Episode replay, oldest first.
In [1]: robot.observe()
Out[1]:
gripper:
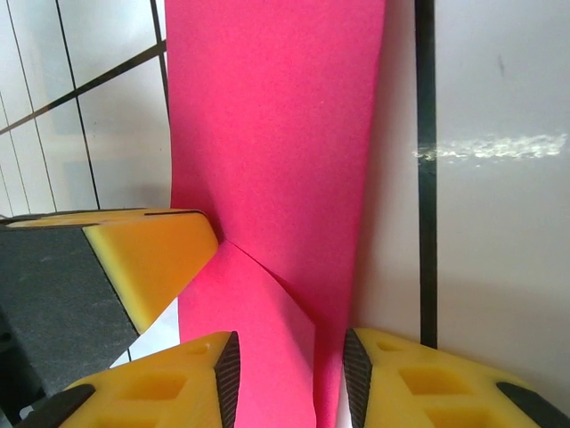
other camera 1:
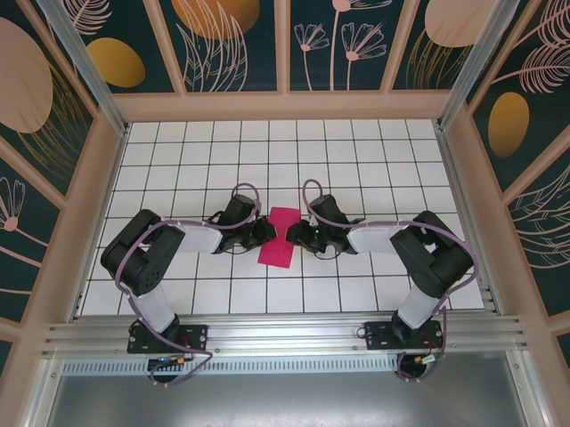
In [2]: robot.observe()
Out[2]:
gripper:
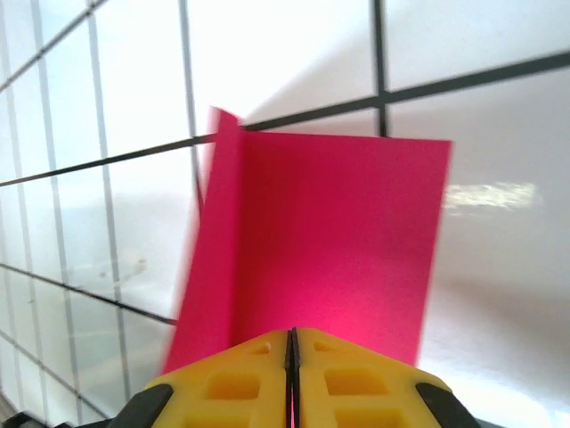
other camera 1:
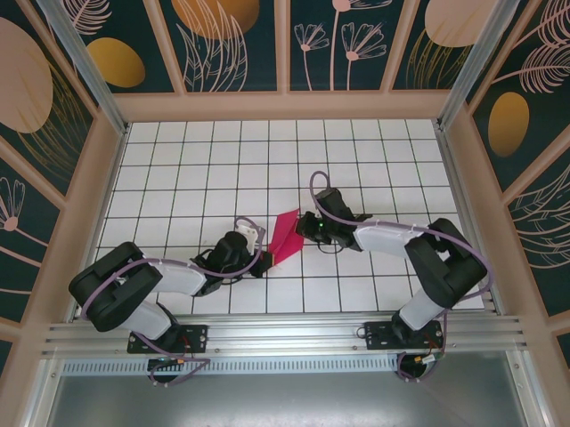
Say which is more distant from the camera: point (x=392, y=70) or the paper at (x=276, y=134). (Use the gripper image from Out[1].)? paper at (x=276, y=134)
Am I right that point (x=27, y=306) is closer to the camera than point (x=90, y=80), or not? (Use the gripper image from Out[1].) yes
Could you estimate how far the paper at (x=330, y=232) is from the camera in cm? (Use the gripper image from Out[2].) 13.1
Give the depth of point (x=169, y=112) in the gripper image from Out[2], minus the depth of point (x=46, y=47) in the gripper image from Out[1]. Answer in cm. -2.9
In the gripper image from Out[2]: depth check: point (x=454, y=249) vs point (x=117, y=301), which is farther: point (x=117, y=301)
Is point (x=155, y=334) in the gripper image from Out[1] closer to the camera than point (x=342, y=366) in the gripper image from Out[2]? no
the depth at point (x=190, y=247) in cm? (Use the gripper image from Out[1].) 11.7
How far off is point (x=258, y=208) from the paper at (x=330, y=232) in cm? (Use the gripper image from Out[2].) 3.6
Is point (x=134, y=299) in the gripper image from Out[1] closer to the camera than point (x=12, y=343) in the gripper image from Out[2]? yes
